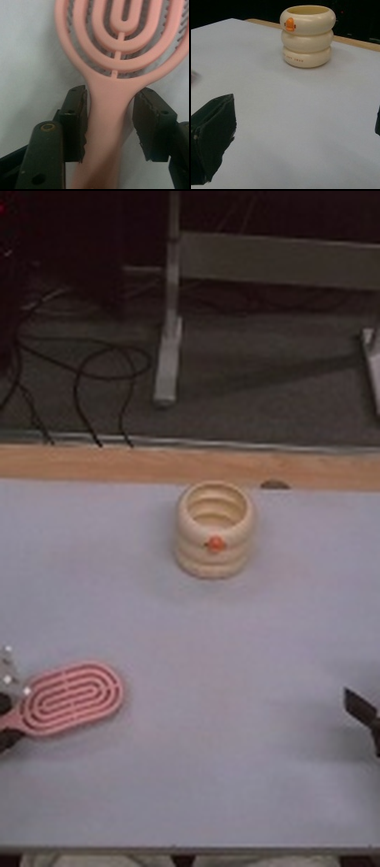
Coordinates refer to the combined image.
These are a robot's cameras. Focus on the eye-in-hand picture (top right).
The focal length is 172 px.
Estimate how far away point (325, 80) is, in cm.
30.3
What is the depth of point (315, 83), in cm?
29.8
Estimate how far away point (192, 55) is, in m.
0.408
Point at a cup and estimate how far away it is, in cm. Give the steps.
Pixel: (307, 35)
Endpoints: (282, 36), (333, 36)
Span in the image = 333 - 282 = 51 px
Physical span ≈ 9.5 cm
Distance = focal length * physical span / span in the image = 172 * 9.5 / 51 = 32.0 cm
